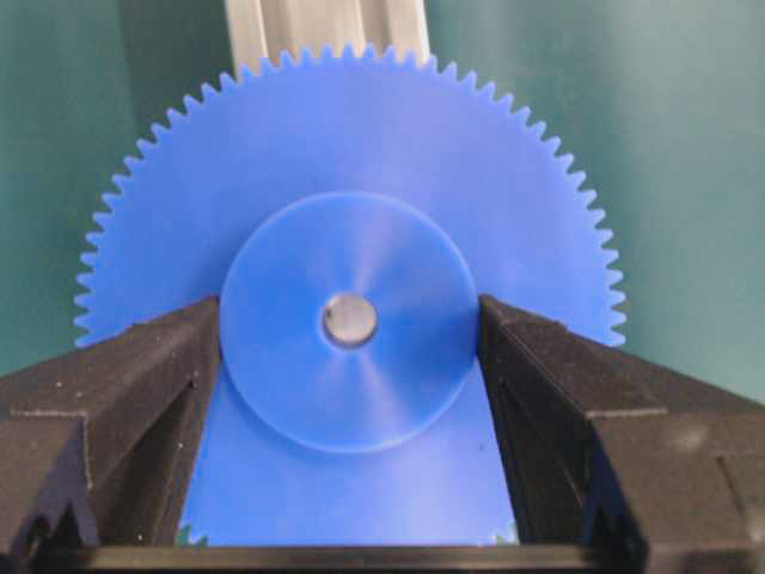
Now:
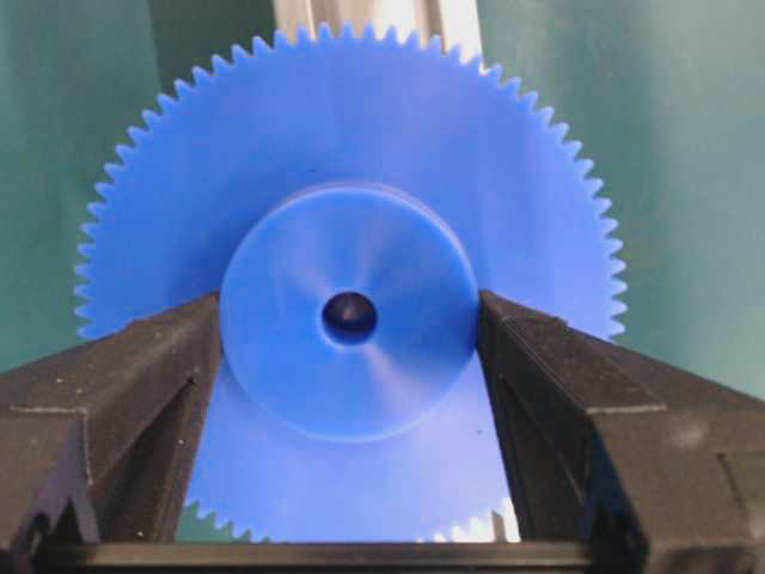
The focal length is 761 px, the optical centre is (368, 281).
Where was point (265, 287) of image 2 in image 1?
moved
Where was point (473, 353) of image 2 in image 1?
moved
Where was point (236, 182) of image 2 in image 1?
hidden
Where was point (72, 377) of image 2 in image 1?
on the gripper
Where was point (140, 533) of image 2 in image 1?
on the gripper
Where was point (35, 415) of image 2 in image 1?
on the gripper
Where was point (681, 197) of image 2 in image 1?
hidden
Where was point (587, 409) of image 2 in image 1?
on the gripper
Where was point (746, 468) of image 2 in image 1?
on the gripper
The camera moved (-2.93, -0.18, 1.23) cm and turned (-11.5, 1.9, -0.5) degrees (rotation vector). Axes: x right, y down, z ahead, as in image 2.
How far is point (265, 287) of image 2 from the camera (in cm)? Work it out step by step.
In image 1: it moved, so can't triangulate
Depth by eye ≈ 15.5 cm
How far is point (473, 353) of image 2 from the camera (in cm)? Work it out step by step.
In image 1: it moved, so can't triangulate
Depth by eye ≈ 16.4 cm
